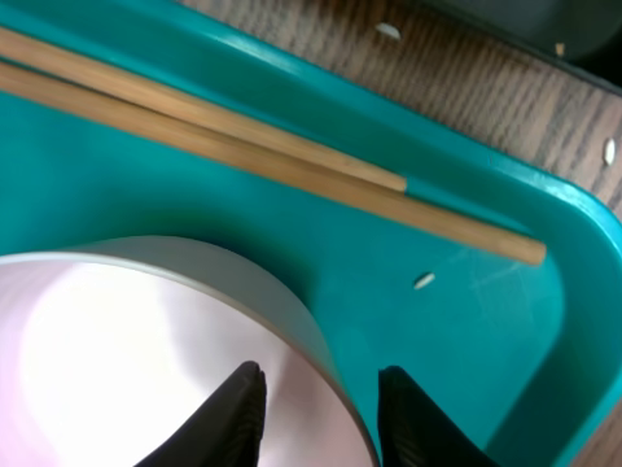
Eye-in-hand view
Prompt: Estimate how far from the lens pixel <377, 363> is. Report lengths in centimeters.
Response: 13.2 cm

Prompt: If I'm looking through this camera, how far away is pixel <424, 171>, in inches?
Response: 4.3 in

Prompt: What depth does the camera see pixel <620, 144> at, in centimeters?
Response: 10.8 cm

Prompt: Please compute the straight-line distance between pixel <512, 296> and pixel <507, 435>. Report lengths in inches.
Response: 2.0 in

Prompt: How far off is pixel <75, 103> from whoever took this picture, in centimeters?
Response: 11.0 cm

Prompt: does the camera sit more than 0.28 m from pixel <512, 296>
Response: no

